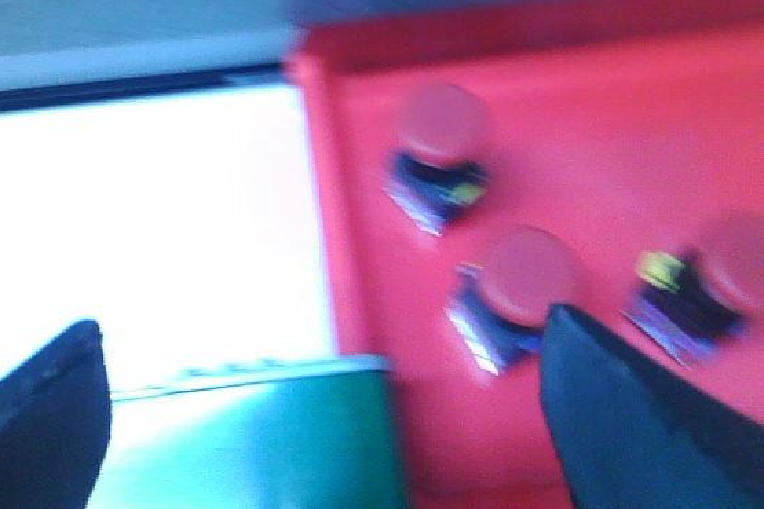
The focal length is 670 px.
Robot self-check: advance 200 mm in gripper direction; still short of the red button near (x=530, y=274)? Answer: no
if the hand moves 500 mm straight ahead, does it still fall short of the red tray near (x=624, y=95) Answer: no
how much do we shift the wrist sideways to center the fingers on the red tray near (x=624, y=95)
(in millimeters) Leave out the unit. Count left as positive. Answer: -165
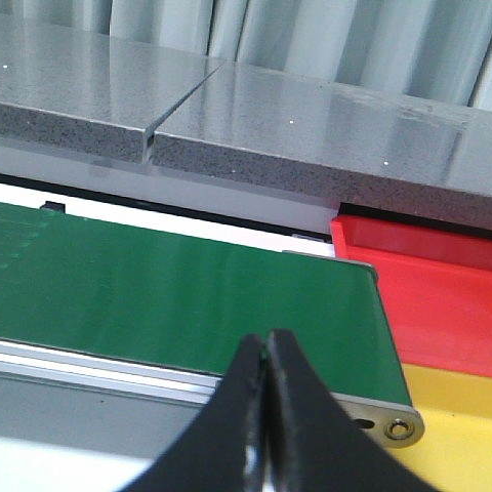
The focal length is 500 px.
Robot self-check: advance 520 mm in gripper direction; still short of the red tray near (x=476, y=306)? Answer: no
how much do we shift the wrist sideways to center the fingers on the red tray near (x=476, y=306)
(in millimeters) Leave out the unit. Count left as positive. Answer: -208
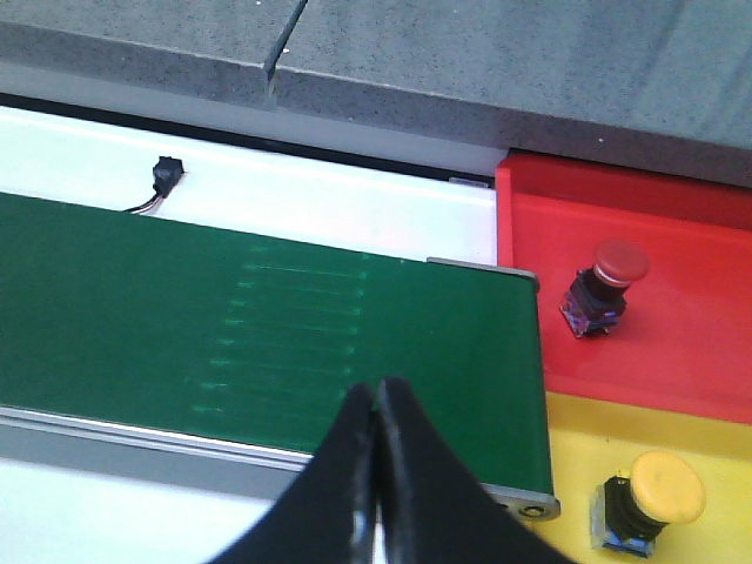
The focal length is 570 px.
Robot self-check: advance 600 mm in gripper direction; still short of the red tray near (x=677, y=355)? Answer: no
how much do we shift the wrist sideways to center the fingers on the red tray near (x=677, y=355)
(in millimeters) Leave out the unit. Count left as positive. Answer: -227
